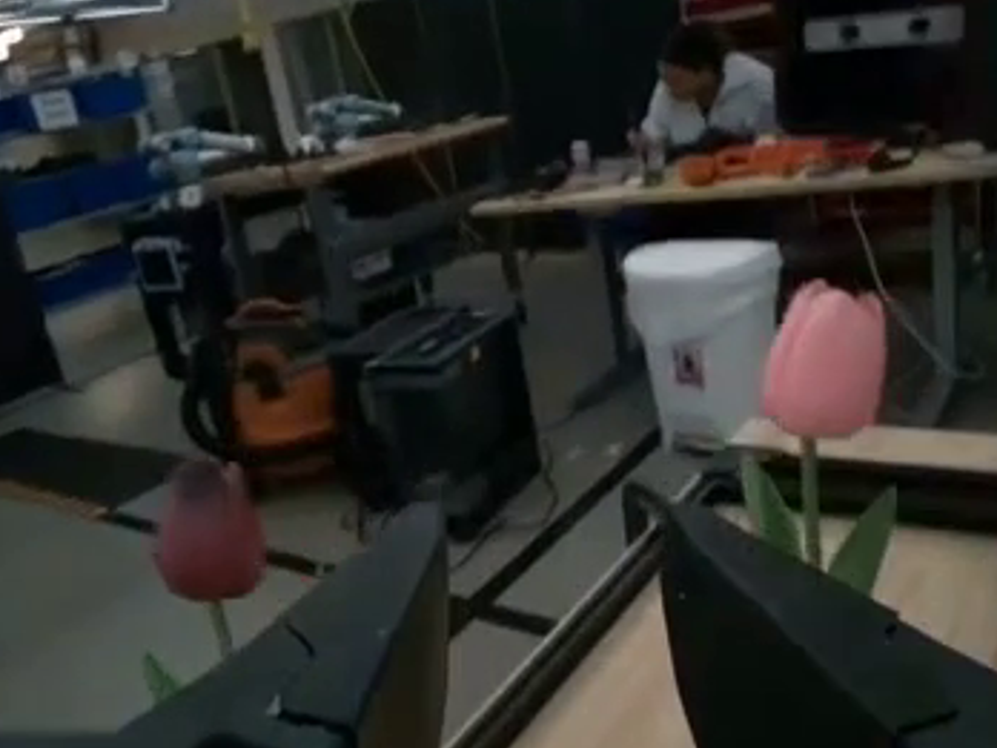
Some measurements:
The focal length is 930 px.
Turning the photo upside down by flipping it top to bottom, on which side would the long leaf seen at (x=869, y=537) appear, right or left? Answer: right
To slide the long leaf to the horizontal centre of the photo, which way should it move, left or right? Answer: left
